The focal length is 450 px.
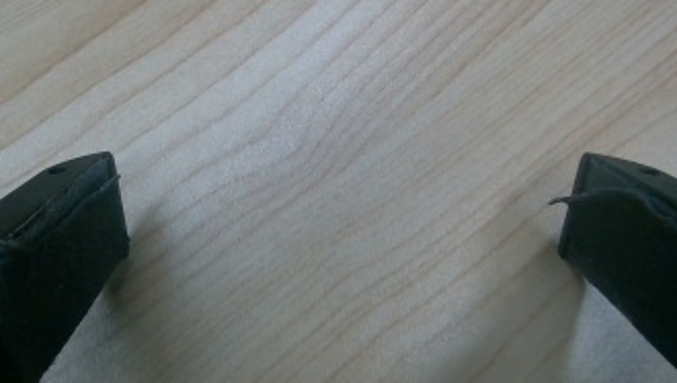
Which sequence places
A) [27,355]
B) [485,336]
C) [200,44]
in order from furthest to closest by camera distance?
1. [200,44]
2. [485,336]
3. [27,355]

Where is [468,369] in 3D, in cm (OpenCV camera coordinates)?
(2.5, 3.4, 8.8)

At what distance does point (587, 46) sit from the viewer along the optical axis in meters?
0.121

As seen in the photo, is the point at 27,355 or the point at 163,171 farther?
the point at 163,171

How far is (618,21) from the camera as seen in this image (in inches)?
4.91

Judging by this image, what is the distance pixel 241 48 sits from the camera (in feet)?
0.372

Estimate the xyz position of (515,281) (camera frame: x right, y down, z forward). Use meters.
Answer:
(0.037, 0.019, 0.096)

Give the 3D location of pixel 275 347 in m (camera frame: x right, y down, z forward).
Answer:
(-0.012, 0.030, 0.087)

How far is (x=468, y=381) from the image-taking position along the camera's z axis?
88 millimetres

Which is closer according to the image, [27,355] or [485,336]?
[27,355]

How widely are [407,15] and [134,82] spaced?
0.074 m

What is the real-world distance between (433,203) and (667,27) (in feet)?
0.285

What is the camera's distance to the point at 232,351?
8.6 cm

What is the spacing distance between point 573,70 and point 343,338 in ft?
0.294

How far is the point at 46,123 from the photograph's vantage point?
102mm

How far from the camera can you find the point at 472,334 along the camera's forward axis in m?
0.091

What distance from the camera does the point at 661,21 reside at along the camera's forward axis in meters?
0.126

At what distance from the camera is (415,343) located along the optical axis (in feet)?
0.294

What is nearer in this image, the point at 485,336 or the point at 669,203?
the point at 669,203

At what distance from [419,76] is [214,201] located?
60mm

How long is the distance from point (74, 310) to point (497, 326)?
0.077m

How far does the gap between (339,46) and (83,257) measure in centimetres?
7.9

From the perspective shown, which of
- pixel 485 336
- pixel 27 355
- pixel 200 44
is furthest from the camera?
pixel 200 44
